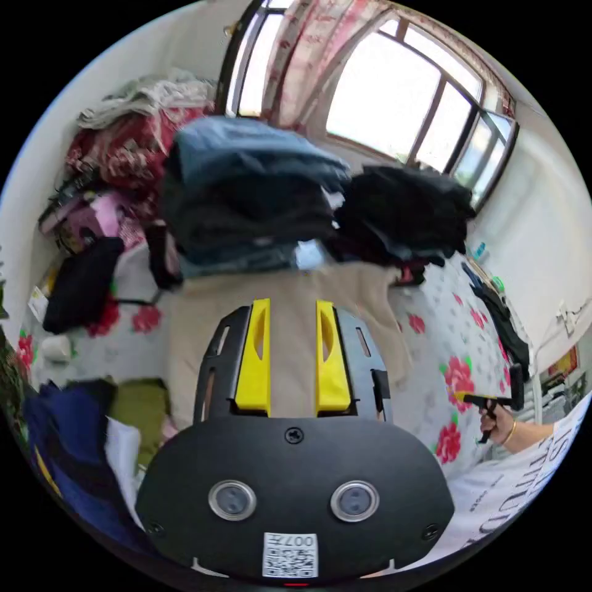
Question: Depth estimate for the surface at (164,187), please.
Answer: About 18.8 cm

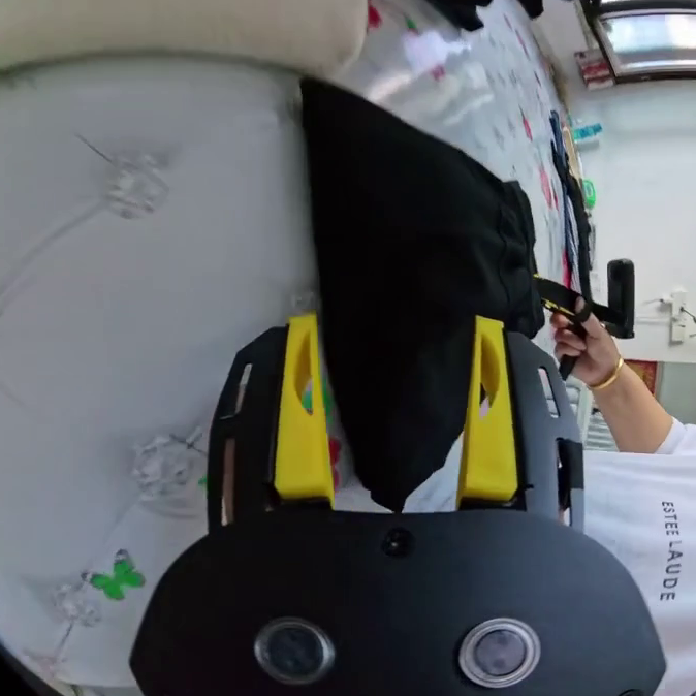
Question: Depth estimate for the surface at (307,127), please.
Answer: About 13.9 cm

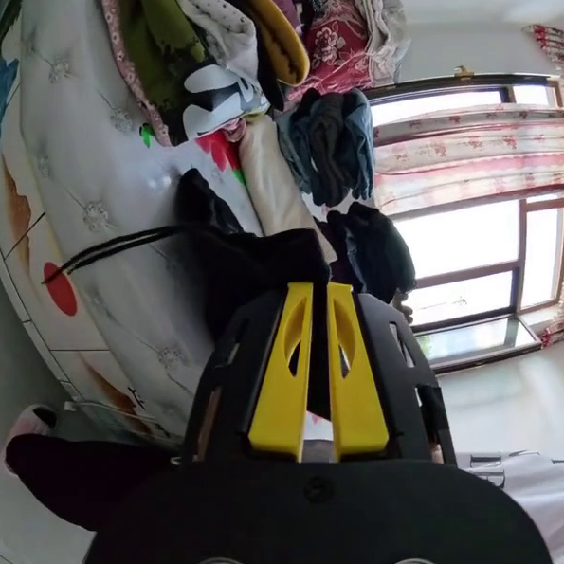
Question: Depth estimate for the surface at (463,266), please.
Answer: About 206.3 cm

